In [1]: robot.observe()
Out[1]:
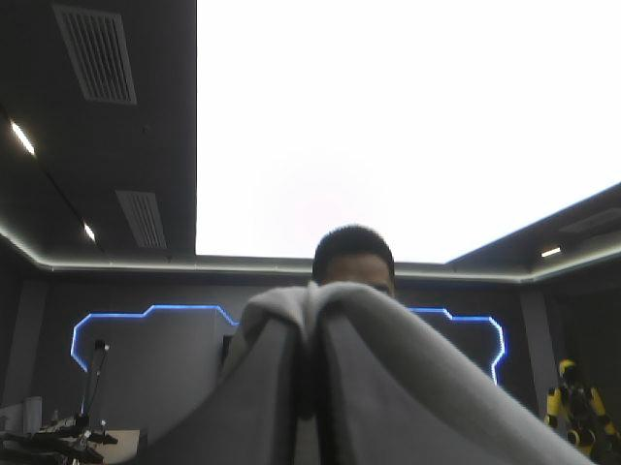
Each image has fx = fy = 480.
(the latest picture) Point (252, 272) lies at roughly 455 centimeters from the camera.
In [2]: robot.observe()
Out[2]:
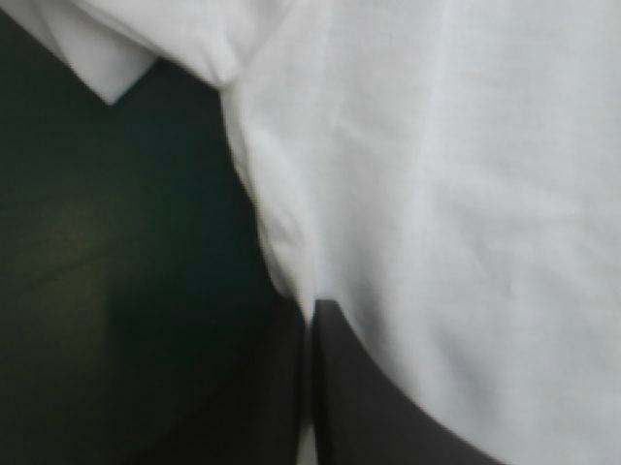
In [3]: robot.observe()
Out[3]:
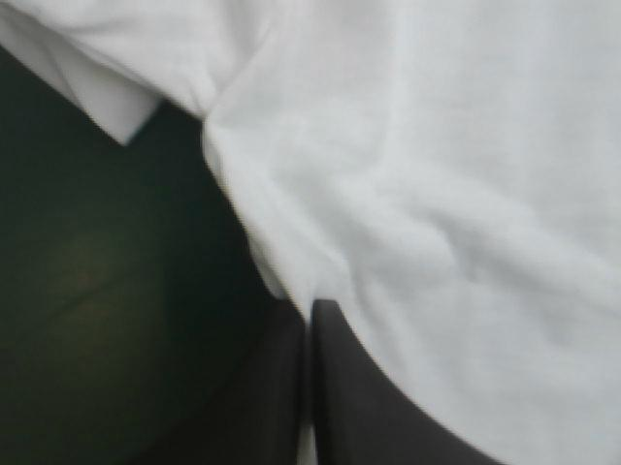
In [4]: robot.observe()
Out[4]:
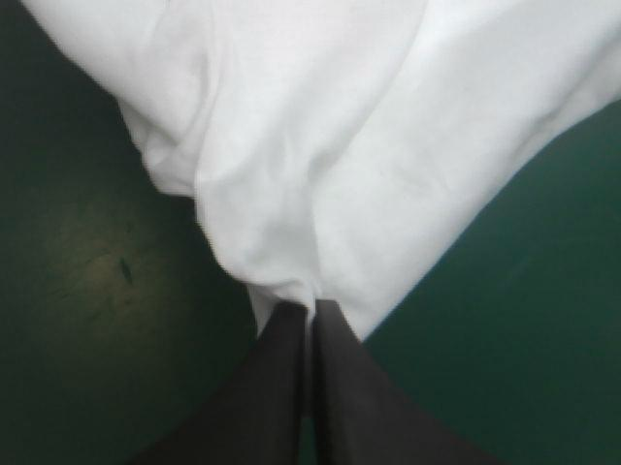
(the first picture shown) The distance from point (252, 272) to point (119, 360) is 135 centimeters.
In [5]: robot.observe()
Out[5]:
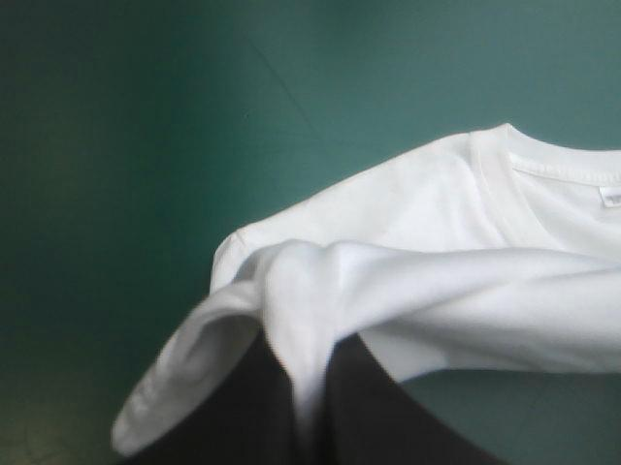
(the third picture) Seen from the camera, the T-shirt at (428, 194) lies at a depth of 15 centimeters.
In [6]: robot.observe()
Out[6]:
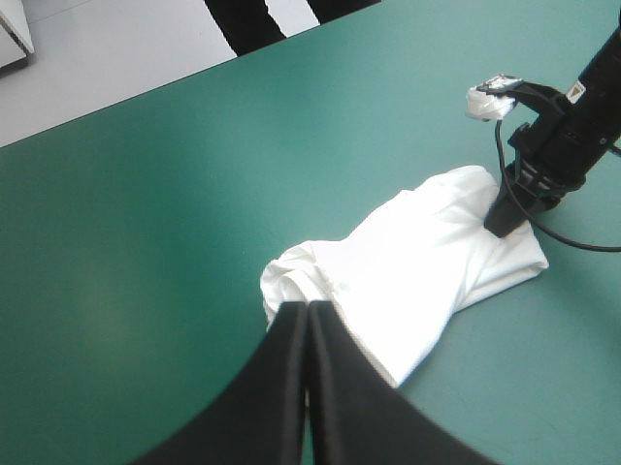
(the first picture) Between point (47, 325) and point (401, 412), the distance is 508 centimeters.
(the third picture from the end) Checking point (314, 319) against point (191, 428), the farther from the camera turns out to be point (314, 319).
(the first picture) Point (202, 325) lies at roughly 432 centimeters from the camera.
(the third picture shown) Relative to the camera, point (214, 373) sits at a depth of 15 centimeters.
